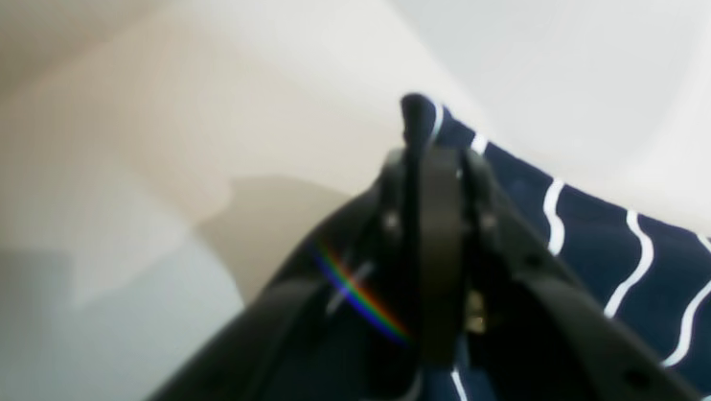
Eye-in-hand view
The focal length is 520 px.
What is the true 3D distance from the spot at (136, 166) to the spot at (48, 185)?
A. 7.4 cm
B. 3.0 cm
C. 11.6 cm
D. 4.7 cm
B
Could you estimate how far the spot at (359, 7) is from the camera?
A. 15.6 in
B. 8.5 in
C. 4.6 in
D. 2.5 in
B
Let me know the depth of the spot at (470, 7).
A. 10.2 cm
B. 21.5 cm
B
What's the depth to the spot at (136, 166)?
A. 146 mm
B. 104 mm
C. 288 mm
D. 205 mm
D
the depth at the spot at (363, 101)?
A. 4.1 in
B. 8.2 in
B
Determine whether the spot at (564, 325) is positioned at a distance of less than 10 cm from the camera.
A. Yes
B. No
A
